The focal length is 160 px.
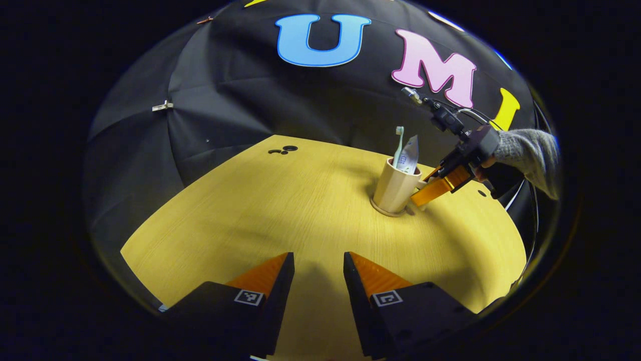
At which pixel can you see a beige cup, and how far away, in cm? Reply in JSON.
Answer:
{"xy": [394, 187], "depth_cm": 28.0}

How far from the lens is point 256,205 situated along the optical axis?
29.4cm

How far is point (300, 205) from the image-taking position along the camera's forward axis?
31.2 centimetres

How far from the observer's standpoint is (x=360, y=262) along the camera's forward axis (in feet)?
0.39

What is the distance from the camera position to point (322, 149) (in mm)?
579

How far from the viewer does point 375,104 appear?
466 millimetres

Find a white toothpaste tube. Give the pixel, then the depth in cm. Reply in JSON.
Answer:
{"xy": [410, 155], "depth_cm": 28.4}

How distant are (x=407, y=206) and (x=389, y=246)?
15.1cm

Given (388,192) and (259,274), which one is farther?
(388,192)

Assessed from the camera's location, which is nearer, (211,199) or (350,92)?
(211,199)

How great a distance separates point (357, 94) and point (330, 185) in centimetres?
37.1

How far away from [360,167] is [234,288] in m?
0.48

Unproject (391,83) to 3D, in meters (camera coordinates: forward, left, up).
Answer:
(0.392, -0.237, 0.381)

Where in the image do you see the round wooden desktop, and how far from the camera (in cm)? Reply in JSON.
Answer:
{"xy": [280, 210], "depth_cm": 29.2}

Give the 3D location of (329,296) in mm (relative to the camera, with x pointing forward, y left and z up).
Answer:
(158, -12, -161)

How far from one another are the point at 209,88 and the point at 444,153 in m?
1.04

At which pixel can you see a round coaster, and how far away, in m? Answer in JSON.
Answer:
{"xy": [379, 206], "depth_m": 0.319}

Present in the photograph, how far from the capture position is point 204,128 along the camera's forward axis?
0.51 meters

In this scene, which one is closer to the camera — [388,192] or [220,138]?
[388,192]

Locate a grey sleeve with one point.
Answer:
(531, 151)

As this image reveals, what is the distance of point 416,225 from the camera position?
29.0 centimetres

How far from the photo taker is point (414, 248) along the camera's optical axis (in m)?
0.23
